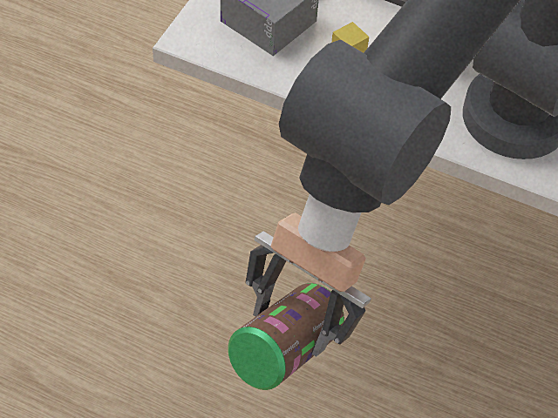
* **the can @ (280, 337) camera distance (cm):** 98
* **the surface at (408, 135) z distance from camera (cm):** 85
* **closest to lens, the surface at (205, 239) or the surface at (200, 51):** surface at (200, 51)
* **range the surface at (290, 329) to the can @ (280, 337) (cm):** 2
* **closer to camera (the surface at (306, 23) vs the surface at (380, 226)):** surface at (306, 23)
* **the surface at (234, 384) depth from viewpoint (cm):** 189
